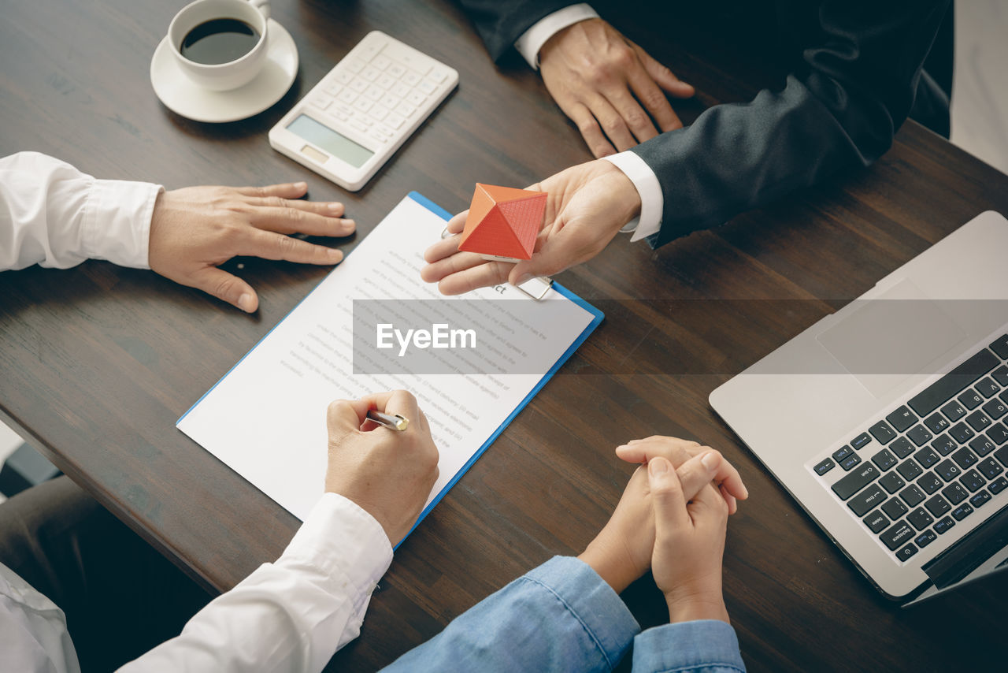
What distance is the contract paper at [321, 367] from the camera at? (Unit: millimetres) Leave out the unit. 661
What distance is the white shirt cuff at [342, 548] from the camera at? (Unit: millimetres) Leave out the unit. 586
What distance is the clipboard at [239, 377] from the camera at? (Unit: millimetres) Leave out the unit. 655
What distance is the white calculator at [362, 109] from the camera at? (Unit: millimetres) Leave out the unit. 733
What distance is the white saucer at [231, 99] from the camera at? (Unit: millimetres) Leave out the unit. 737
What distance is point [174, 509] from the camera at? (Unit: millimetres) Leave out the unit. 614
